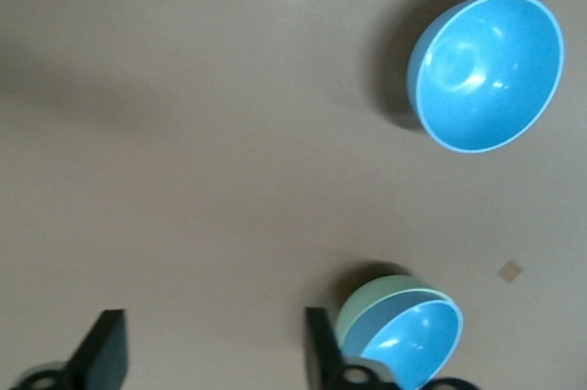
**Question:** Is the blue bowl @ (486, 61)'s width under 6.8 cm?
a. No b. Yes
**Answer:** a. No

